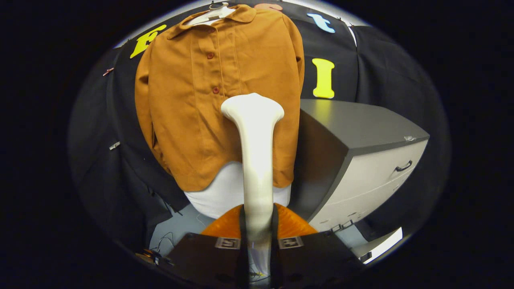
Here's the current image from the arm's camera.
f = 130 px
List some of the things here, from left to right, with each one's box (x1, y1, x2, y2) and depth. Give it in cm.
1. white mannequin torso: [184, 2, 291, 219]; 33.9 cm
2. yellow letter: [312, 58, 335, 98]; 65.4 cm

